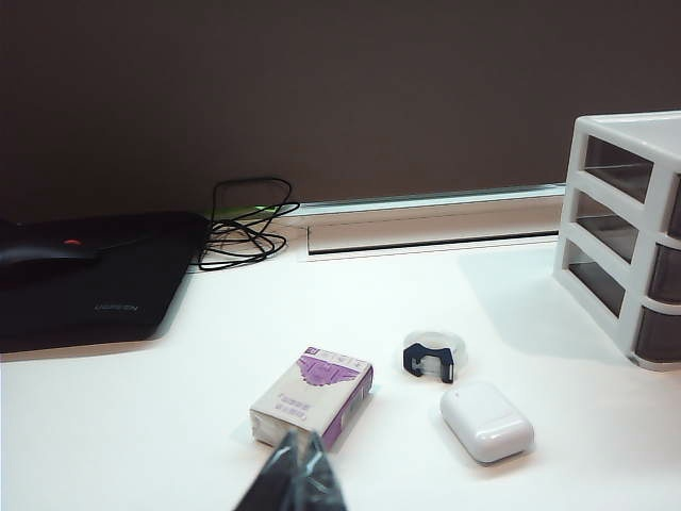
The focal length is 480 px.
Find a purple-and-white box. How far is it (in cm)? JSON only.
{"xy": [312, 395], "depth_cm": 31.3}
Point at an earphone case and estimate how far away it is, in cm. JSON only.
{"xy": [486, 419], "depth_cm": 29.7}
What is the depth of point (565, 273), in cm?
47.1
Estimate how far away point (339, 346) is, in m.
0.407
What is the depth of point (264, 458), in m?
0.306
